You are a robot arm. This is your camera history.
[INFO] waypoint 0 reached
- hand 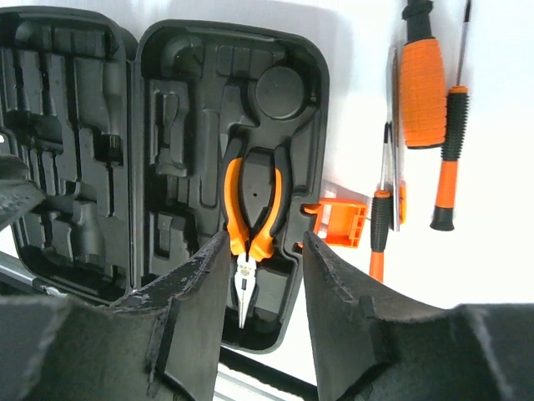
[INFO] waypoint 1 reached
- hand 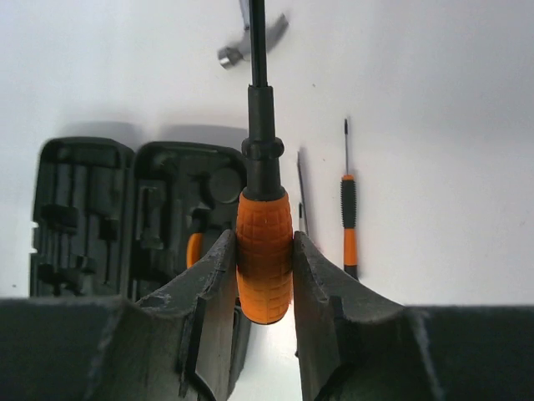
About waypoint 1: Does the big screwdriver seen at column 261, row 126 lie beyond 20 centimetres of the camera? no
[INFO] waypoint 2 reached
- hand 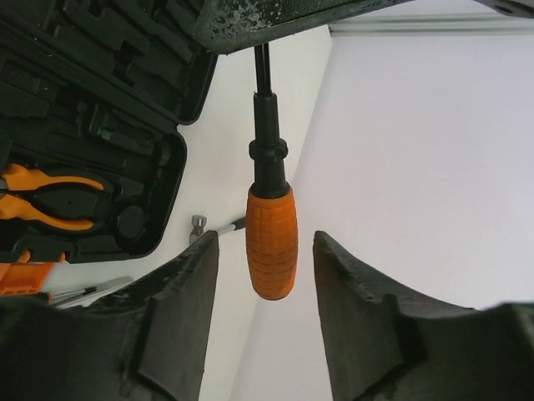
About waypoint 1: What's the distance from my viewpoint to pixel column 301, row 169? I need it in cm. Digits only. 30.9
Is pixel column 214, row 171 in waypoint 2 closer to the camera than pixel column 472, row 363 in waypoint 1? no
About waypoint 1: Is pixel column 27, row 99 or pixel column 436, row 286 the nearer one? pixel column 436, row 286
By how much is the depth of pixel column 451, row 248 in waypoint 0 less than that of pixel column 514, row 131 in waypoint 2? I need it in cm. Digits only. 39.4
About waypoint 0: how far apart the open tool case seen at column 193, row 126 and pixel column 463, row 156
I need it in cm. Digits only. 19.7
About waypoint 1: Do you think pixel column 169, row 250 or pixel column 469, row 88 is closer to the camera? pixel column 469, row 88
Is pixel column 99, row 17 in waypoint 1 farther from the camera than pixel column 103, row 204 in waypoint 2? yes
